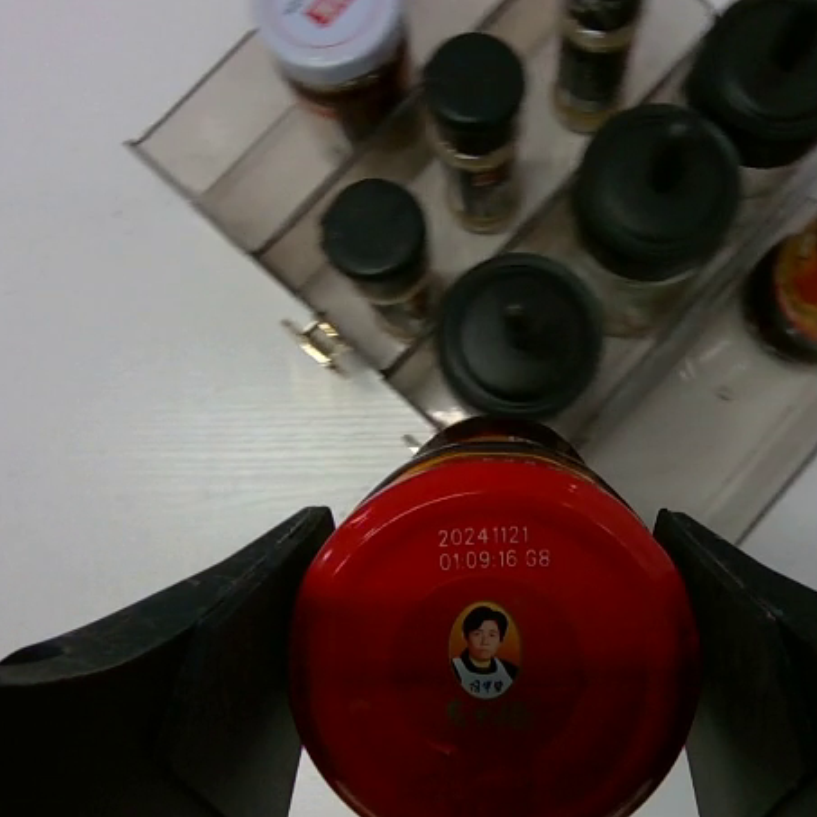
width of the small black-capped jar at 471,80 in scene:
3.3 cm
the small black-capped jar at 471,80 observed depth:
26.6 cm
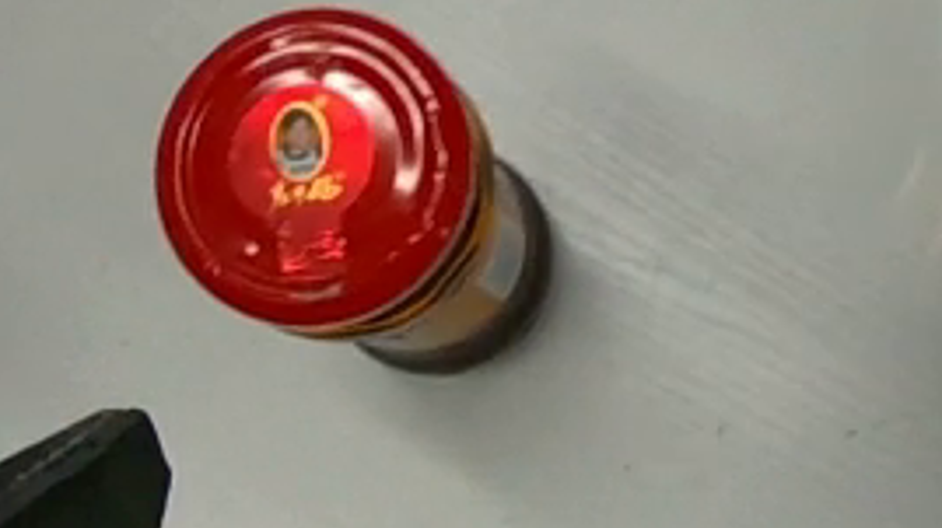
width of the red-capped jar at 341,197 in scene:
6.0 cm
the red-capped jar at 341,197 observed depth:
27.0 cm
